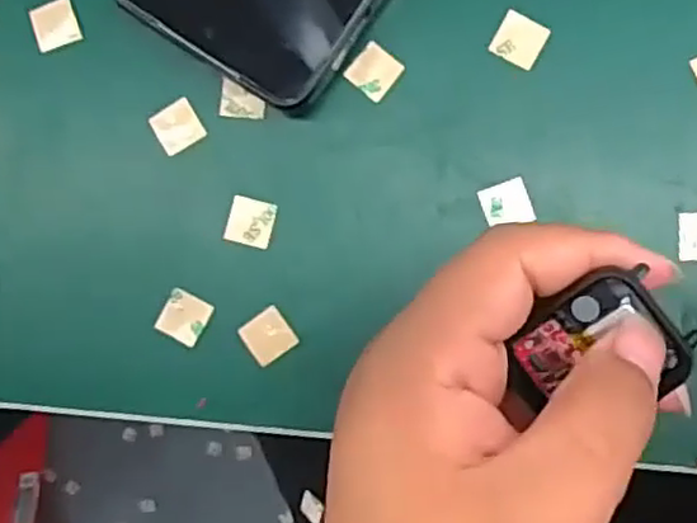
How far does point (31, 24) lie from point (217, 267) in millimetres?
108

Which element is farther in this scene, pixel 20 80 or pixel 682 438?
pixel 20 80

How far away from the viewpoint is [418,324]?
201 millimetres

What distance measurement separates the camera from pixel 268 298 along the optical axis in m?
0.282

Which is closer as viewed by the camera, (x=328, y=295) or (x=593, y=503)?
(x=593, y=503)

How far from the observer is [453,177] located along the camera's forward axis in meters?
0.271

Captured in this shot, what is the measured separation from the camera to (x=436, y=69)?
0.272 meters

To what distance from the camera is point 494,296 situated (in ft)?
0.651

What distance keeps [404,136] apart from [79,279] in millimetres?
123

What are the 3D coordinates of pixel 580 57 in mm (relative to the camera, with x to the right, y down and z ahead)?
(76, -67, 265)

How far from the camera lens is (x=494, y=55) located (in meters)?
0.269

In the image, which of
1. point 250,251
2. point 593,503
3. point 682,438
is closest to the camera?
point 593,503

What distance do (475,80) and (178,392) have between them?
144mm

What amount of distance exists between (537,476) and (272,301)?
0.127 meters

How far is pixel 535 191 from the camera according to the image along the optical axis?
267mm

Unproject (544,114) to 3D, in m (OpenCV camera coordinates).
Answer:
(0.064, -0.048, 0.268)

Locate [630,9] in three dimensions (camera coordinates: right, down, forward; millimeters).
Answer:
(92, -83, 262)

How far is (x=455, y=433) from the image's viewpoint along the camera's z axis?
191 mm

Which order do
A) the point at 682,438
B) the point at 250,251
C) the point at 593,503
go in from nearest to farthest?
the point at 593,503 → the point at 682,438 → the point at 250,251

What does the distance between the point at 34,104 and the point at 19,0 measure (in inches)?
1.45

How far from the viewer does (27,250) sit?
297 mm

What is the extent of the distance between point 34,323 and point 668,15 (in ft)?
0.778

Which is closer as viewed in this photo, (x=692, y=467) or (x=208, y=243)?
(x=692, y=467)
